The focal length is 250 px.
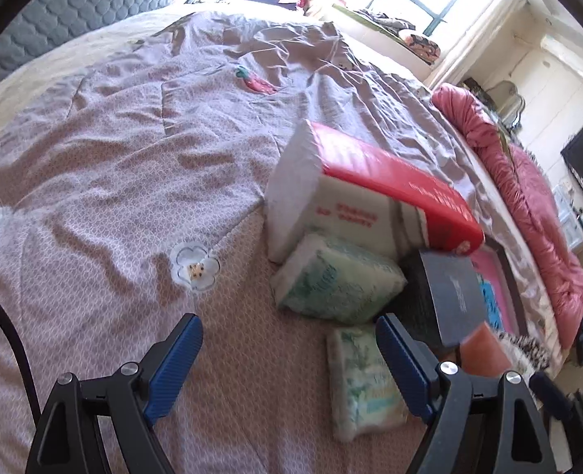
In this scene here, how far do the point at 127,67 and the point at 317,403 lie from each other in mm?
406

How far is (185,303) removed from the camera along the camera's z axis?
12.9cm

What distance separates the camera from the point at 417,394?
6.5 centimetres

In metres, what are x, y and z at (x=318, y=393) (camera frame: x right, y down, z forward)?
(0.017, 0.098, 0.136)

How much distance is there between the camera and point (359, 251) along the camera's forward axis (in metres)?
0.150

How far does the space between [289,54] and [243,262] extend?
45.5cm

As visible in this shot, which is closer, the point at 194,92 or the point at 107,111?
the point at 107,111

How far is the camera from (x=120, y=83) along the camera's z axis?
198mm

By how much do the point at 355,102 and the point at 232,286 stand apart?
1.336 ft

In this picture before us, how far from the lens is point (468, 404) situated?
4.7cm

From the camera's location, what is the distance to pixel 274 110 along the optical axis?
0.979 ft

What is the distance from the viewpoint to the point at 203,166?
191 millimetres

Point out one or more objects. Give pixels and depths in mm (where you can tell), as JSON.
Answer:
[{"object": "rolled pink quilt", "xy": [520, 190]}, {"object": "large red-and-white tissue pack", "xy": [376, 190], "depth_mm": 135}, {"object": "green-printed tissue pack", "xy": [335, 285], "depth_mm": 139}, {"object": "dark box", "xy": [450, 293], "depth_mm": 151}]

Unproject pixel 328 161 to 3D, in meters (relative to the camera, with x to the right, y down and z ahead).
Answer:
(0.020, -0.040, 0.130)

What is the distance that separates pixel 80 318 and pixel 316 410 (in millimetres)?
148

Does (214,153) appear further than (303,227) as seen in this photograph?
Yes

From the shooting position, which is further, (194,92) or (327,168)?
(194,92)

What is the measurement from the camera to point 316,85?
1.271ft
